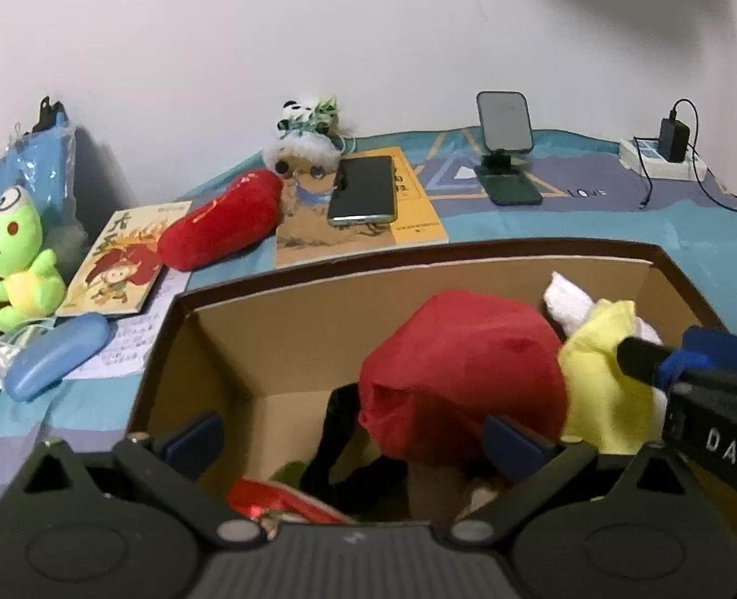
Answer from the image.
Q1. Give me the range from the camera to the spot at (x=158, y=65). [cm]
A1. Around 43.0 centimetres.

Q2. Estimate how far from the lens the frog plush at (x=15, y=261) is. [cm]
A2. Around 33.6 centimetres.

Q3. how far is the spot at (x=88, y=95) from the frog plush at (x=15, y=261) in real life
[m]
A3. Around 0.281 metres.

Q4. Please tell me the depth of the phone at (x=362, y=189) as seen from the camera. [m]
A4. Around 0.460 metres.

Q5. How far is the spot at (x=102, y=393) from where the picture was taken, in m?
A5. Around 0.306 metres.

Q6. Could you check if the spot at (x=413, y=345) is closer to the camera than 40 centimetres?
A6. Yes.

